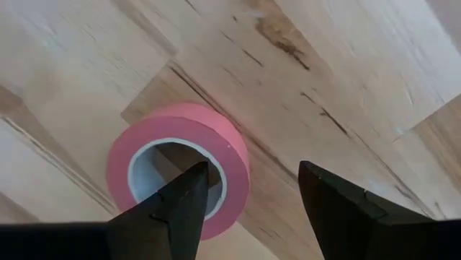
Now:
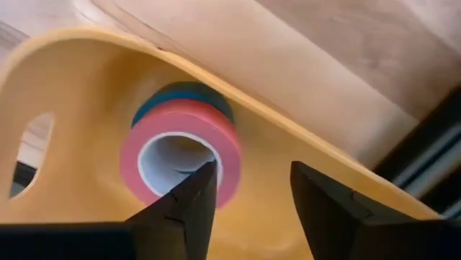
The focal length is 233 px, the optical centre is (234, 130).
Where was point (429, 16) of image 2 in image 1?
out of view
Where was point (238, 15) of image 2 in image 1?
out of view
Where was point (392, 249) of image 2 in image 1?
on the gripper
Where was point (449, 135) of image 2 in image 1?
out of view
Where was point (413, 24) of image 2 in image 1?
out of view
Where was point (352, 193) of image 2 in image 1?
on the gripper
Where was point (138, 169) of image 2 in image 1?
moved
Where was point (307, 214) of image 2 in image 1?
on the gripper
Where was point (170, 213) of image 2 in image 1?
on the gripper
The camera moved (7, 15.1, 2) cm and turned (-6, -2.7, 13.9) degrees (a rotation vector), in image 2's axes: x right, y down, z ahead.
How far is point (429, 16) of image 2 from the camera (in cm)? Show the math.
Same point in image 1: out of view, so can't triangulate
Depth by eye ≈ 14.5 cm
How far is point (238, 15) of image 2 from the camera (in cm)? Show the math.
Same point in image 1: out of view, so can't triangulate
Depth by eye ≈ 14.3 cm
